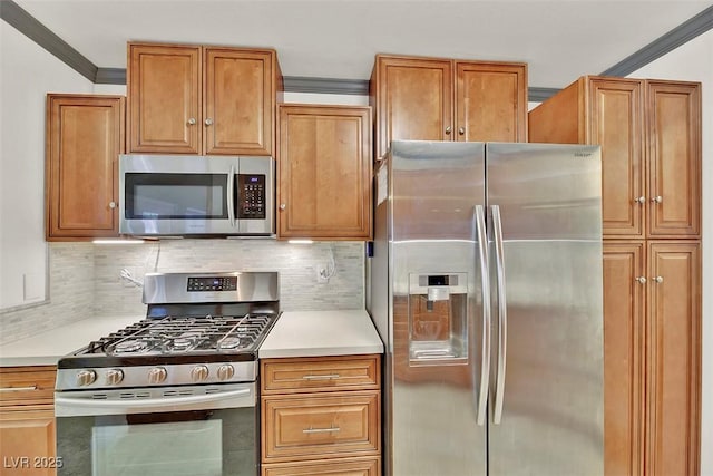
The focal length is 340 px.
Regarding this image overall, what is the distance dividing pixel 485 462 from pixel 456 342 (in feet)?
1.68

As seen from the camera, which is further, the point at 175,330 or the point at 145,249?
the point at 145,249

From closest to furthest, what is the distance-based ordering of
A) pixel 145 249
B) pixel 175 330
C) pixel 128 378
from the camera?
pixel 128 378, pixel 175 330, pixel 145 249

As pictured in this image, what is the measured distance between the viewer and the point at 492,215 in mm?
1430

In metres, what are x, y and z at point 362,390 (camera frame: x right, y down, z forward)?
(0.03, 0.70, 1.56)

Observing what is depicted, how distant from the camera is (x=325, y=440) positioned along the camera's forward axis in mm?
1538

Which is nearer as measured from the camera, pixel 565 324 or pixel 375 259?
pixel 565 324

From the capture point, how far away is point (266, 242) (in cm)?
222

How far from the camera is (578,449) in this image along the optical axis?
149 cm

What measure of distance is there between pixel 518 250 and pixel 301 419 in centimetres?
121

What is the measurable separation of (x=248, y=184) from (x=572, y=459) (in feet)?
6.55

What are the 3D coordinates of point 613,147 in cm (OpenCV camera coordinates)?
(124, -44, 165)

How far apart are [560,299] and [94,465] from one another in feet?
6.87

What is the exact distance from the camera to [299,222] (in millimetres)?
1907

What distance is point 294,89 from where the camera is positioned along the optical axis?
2238 millimetres

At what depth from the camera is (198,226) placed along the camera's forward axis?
5.87ft

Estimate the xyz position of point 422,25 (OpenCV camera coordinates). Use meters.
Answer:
(0.33, -1.07, 1.72)

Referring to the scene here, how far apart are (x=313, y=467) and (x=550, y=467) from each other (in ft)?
3.40

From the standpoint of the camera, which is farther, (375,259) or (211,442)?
(375,259)

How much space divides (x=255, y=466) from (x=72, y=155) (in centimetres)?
180

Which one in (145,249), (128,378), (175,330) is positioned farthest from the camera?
(145,249)

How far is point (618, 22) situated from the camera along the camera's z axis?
5.62 ft

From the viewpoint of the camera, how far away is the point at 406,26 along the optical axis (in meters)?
1.73
